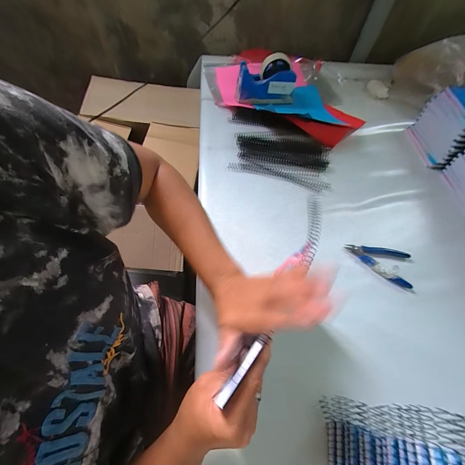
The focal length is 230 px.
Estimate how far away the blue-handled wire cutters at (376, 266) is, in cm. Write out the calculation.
Opposite edges: (344, 248), (411, 284)
True size ≈ 14.5 cm
Size in the image = sqrt((411 - 344)^2 + (284 - 248)^2) = 76 px
Depth = focal length * true size / size in the image = 230 * 14.5 / 76 = 43.9 cm
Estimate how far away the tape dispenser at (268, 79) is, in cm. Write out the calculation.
Opposite edges: (237, 78), (296, 78)
True size ≈ 16.7 cm
Size in the image = 296 - 237 = 59 px
Depth = focal length * true size / size in the image = 230 * 16.7 / 59 = 65.1 cm
